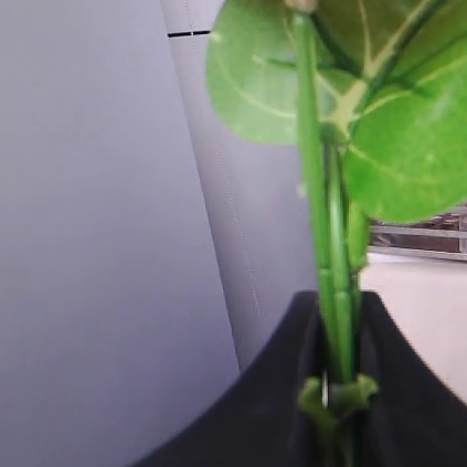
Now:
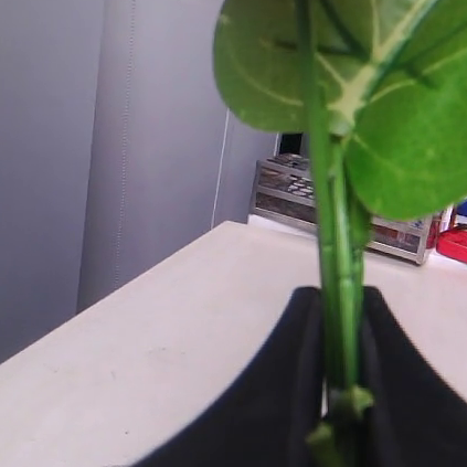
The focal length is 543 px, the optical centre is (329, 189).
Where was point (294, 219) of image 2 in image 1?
[396, 248]
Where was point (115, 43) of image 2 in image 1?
[203, 125]
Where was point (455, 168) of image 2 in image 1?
moved
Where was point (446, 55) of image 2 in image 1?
moved
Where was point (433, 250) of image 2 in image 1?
out of view
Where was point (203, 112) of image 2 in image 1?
[295, 149]
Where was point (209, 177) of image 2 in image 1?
hidden
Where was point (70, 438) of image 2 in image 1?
out of view
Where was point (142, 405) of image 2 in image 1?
out of view
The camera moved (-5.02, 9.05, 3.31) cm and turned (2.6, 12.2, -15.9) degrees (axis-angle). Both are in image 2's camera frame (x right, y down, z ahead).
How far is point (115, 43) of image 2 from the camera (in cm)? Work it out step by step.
Match in image 1: (203, 125)
Lens distortion: small
Without the rotation = (203, 125) rotated by (-2.6, -12.2, 15.9) degrees = (97, 95)
Disparity in y = 95 - 43 = 52 px
Pixels from centre = 95 - 189 = -94 px
Depth = (focal length * move down - pixels from centre * move ahead) / disparity = (543 * 9.05 - (-94) * 3.31) / 52 = (4914.15 - (-311.14)) / 52 = 5225.29 / 52 = 100.5 cm
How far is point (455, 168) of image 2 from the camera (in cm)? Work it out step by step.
Match in image 1: it moved, so can't triangulate
Depth ≈ 10.0 cm
